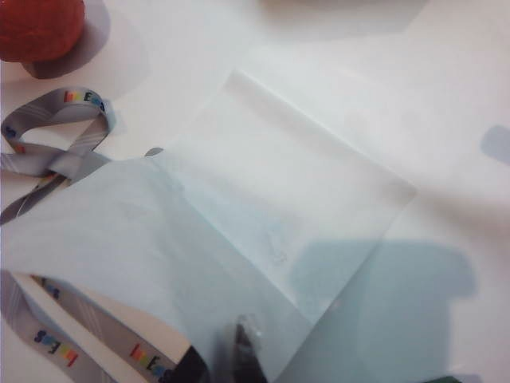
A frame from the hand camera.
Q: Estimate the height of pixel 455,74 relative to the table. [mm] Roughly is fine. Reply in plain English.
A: Its height is 0 mm.
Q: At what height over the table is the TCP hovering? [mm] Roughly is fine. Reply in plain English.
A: The tips are 105 mm up.
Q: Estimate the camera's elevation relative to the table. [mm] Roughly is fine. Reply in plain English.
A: It's 205 mm up.
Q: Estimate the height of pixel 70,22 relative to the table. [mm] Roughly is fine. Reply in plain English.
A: It's 28 mm up.
